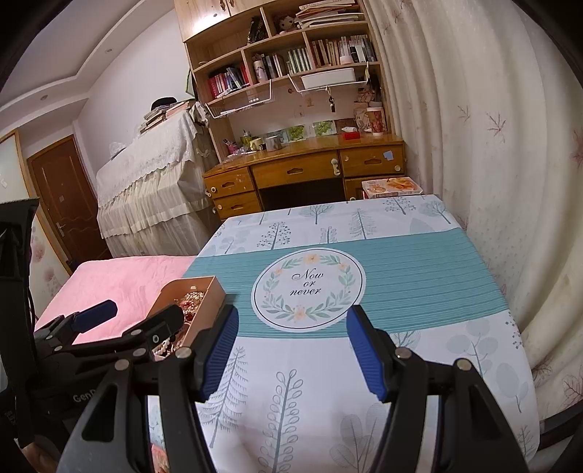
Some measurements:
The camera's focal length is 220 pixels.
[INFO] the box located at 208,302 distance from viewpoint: 14.0 in
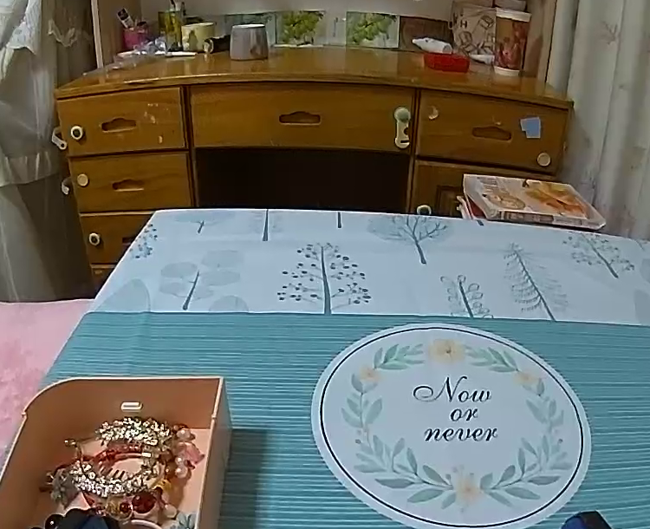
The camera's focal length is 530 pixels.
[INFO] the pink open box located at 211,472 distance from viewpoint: 10.7 in
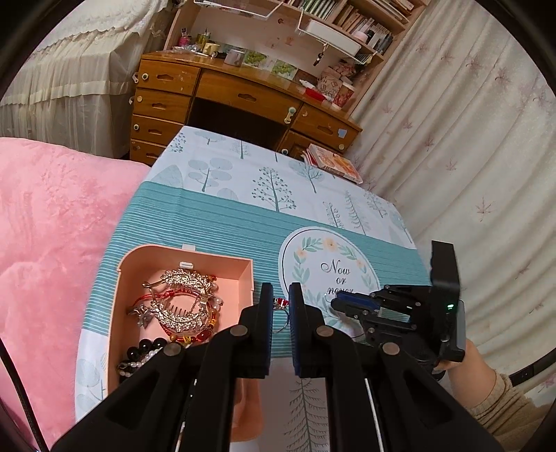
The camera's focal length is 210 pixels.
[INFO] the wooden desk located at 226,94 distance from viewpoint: 31.7 in
